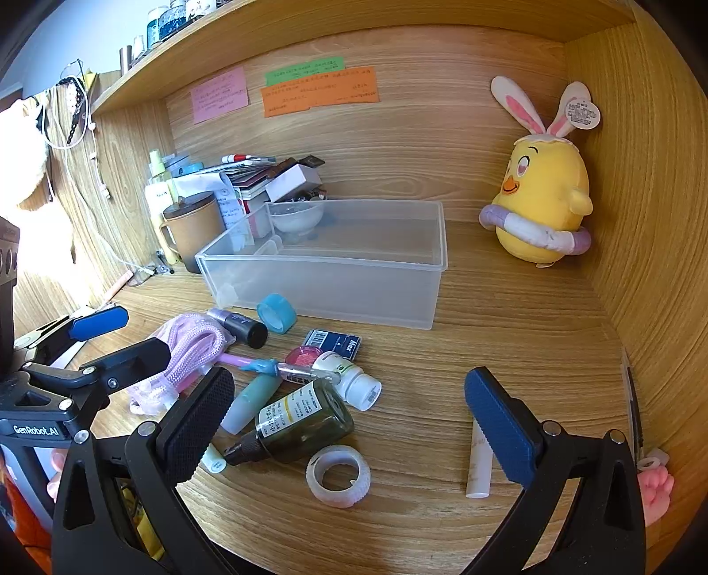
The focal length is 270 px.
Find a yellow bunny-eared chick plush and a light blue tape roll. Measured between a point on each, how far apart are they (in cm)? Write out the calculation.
Yellow bunny-eared chick plush: at (544, 186), depth ≈ 23.4 cm
Light blue tape roll: at (276, 312), depth ≈ 25.0 cm
Offset in the image plane ≈ 32.1 cm
Depth offset = 25.0 − 23.4 = 1.6 cm
Distance = √(offset in the image plane² + depth offset²) = √(32.1² + 1.6²) = 32.1 cm
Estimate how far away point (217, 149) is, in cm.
46.4
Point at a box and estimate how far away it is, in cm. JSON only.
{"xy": [382, 276], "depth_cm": 22.3}
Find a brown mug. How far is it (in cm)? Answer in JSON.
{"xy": [193, 220], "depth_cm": 34.0}
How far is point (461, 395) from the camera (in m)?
0.189
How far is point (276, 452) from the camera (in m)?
0.141
